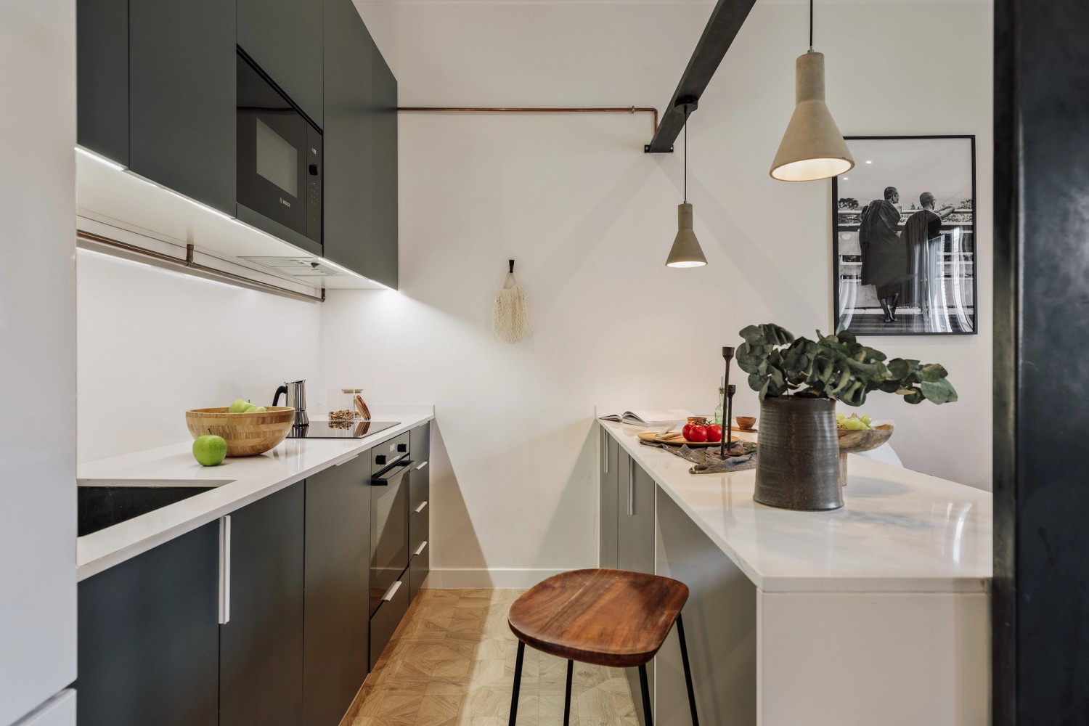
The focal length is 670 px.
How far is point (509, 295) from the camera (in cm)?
329.7
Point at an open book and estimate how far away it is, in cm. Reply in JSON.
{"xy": [650, 417], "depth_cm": 291.3}
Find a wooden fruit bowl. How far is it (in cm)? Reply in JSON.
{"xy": [242, 427], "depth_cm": 195.8}
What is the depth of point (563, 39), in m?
3.352
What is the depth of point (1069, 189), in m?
1.127
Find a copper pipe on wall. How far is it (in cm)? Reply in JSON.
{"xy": [533, 110], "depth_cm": 333.5}
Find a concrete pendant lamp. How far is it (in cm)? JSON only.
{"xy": [685, 231], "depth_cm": 278.2}
